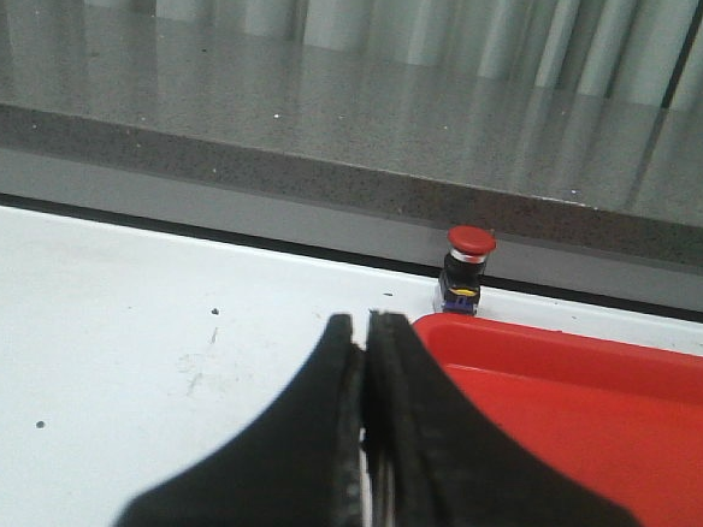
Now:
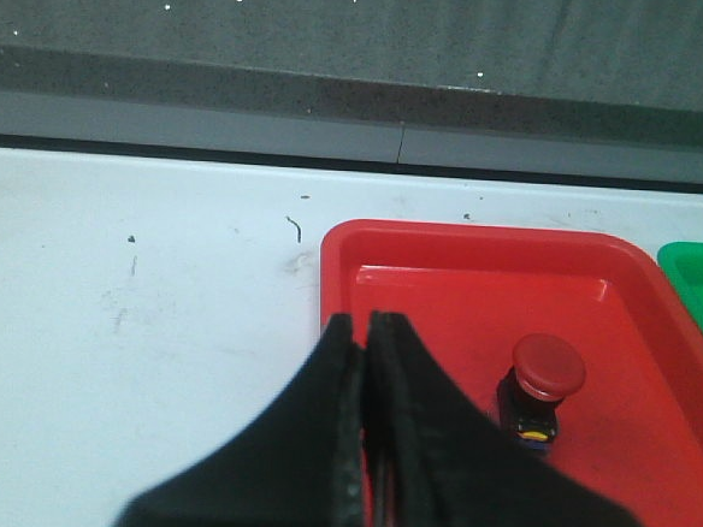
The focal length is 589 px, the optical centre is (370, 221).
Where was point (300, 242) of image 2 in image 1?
hidden
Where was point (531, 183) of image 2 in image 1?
[625, 312]
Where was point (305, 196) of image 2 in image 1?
[388, 294]
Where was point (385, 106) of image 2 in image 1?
[477, 212]
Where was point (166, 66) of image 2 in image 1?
[272, 157]
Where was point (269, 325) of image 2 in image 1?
hidden
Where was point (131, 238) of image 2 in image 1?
[215, 311]
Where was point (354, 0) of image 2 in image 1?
[445, 127]
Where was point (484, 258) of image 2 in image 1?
[584, 371]
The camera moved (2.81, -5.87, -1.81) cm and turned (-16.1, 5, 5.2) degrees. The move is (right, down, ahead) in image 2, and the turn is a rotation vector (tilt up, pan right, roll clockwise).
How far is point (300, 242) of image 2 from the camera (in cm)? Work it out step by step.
Match in image 1: hidden, so can't triangulate
Depth ≈ 48.1 cm
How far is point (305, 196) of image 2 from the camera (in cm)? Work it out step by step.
Match in image 1: (388, 294)
Lens distortion: small
Without the rotation = (388, 294) rotated by (16.1, -5, -5.2) degrees = (335, 128)
Disparity in y = 128 − 196 = -68 px
Pixels from centre = 128 − 221 = -93 px
Depth = (focal length × move down − pixels from centre × move ahead) ÷ disparity = (589 × (-5.87) − (-93) × (-1.81)) ÷ (-68) = (-3457.43 − 168.33) ÷ (-68) = -3625.76 ÷ (-68) = 53.3 cm
